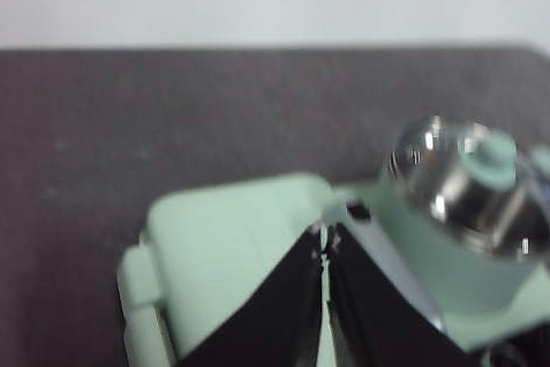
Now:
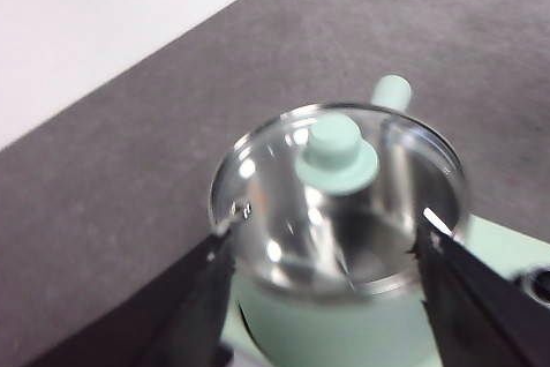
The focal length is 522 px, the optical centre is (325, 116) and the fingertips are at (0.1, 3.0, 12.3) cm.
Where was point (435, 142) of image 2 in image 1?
out of view
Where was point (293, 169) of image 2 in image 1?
[454, 156]
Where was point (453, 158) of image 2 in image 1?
out of view
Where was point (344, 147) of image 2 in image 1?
[501, 158]
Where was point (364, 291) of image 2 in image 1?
[463, 234]
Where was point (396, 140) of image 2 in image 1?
[527, 183]
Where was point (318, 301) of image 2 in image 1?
[433, 222]
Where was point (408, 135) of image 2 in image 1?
[535, 187]
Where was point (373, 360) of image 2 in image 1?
[448, 284]
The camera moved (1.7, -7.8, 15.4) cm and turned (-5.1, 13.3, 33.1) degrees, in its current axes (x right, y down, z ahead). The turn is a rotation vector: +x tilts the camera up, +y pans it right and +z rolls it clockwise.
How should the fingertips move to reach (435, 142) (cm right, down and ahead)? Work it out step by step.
Match in image 1: out of view, so can't triangulate
Depth ≈ 34.6 cm
Right of the camera = (x - centre x) × depth / focal length = (435 - 325) × 34.6 / 522 = 7.3 cm
Down from the camera = (y - centre y) × depth / focal length = (142 - 116) × 34.6 / 522 = 1.7 cm
From the fingertips = (right, down, depth) - fingertips = (7.3, 1.7, 34.6) - (0.1, 3.0, 12.3) = (7.2, -1.3, 22.3) cm
Between the fingers? no
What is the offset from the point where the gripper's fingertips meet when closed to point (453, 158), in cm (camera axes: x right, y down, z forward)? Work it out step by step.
Match in image 1: out of view, so can't triangulate
Depth ≈ 33.0 cm
Right of the camera = (x - centre x) × depth / focal length = (453 - 325) × 33.0 / 522 = 8.1 cm
Down from the camera = (y - centre y) × depth / focal length = (158 - 116) × 33.0 / 522 = 2.7 cm
From the fingertips = (right, down, depth) - fingertips = (8.1, 2.7, 33.0) - (0.1, 3.0, 12.3) = (8.0, -0.3, 20.7) cm
Between the fingers? no
